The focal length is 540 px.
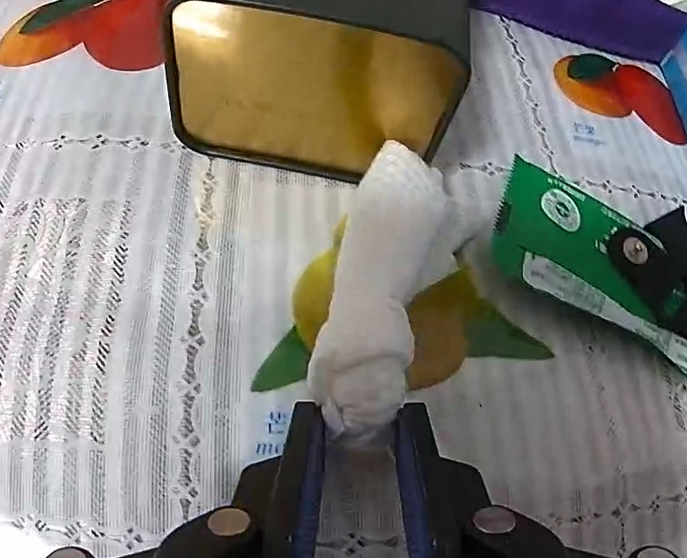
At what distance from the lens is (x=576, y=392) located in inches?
5.82

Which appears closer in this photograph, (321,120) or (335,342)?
(335,342)

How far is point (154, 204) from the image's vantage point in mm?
155

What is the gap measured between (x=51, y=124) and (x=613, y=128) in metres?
0.23

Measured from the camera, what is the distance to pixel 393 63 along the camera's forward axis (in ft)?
0.41

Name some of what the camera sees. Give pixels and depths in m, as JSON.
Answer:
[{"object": "open tin", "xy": [320, 29], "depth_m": 0.118}, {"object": "white tissue wad", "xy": [381, 280], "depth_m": 0.123}]

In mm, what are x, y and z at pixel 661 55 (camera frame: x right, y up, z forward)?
(172, 122, 234)

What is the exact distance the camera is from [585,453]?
13.9cm

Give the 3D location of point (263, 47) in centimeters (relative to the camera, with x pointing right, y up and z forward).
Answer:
(-2.1, 5.9, 12.5)

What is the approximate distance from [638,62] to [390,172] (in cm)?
19.9

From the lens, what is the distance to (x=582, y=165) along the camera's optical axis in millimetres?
193

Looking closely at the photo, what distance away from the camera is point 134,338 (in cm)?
13.5

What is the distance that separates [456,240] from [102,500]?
125 millimetres

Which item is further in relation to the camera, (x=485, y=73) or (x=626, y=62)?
(x=626, y=62)

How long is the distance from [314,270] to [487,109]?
0.330 feet

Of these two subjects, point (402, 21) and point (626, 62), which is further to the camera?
point (626, 62)

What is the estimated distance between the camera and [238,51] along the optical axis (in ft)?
0.42

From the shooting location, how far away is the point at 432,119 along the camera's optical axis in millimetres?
141
